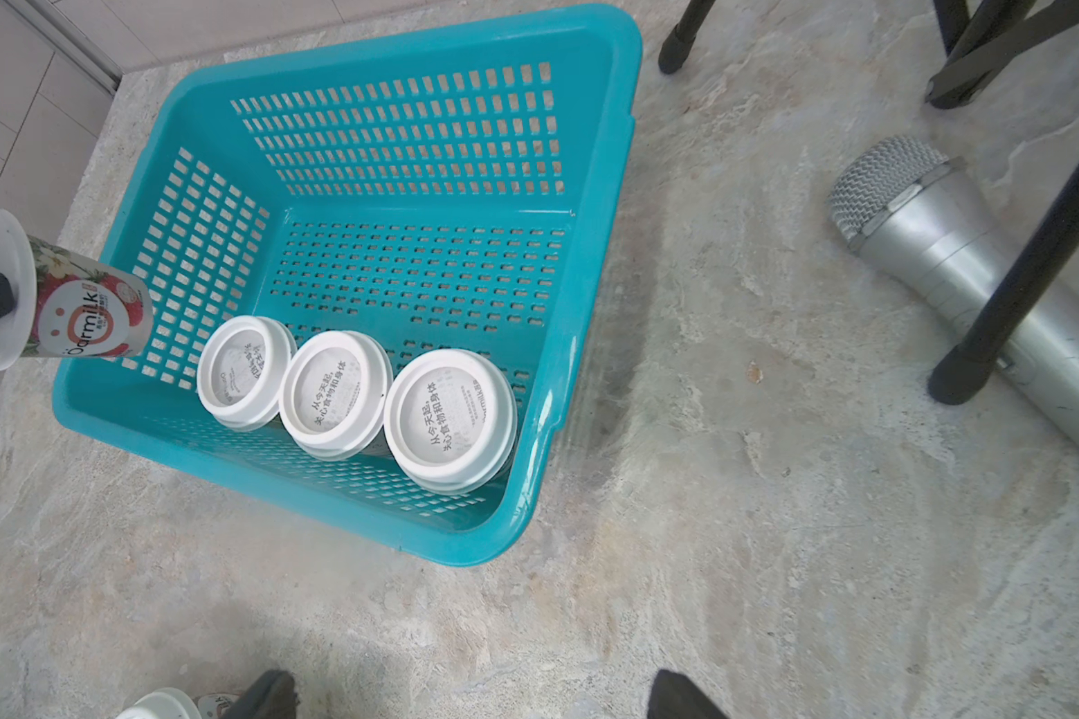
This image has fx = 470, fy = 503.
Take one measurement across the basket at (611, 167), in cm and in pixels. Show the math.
True size ~ 26.4 cm
Edges: (274, 502), (444, 27)
Apparent size = sqrt((444 - 274)**2 + (502 - 27)**2) = 505 px
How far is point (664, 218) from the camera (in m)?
0.306
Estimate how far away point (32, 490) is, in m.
0.498
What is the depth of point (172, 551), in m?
0.402
